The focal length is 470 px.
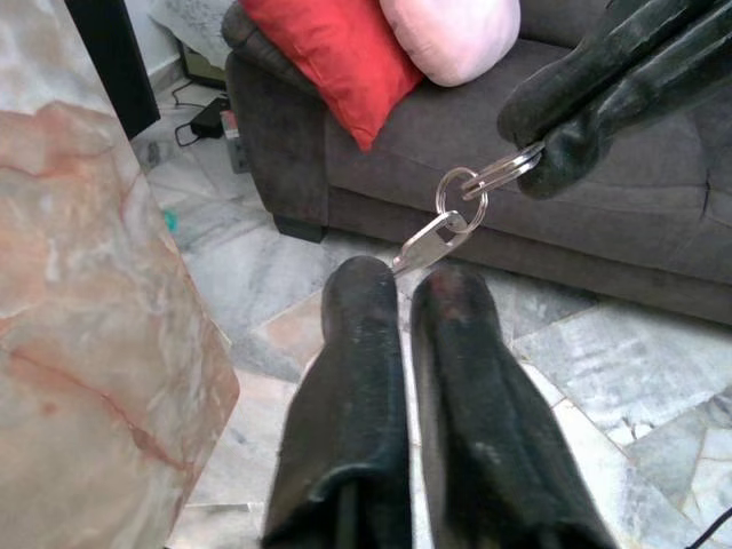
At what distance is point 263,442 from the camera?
2.677 feet

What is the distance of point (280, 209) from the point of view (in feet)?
3.458

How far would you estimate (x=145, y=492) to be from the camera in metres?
0.464

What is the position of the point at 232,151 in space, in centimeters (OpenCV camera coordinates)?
(-36.6, -35.3, 126.7)

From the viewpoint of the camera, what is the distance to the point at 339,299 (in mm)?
89

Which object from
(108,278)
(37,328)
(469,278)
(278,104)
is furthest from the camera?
(278,104)

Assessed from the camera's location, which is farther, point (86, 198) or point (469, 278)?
point (86, 198)

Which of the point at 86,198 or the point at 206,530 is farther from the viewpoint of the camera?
the point at 206,530

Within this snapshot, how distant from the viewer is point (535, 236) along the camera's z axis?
2.889 ft

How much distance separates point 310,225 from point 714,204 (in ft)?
2.582

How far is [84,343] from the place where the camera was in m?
0.352

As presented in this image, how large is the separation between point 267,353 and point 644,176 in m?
0.770

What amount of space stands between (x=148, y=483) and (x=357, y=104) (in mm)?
613

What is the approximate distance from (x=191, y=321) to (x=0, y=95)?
275 millimetres

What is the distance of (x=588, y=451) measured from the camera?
81.6cm

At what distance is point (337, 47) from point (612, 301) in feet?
2.628

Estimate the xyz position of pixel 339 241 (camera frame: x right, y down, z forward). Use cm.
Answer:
(-6.4, -9.1, 112.8)

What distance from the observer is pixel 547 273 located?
968 mm

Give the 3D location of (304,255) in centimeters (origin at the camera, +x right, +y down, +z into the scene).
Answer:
(-14.3, -5.5, 109.2)

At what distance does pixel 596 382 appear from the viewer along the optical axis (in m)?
0.902

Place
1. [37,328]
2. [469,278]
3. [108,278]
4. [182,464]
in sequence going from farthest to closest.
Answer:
1. [182,464]
2. [108,278]
3. [37,328]
4. [469,278]

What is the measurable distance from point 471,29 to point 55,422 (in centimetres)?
77.6
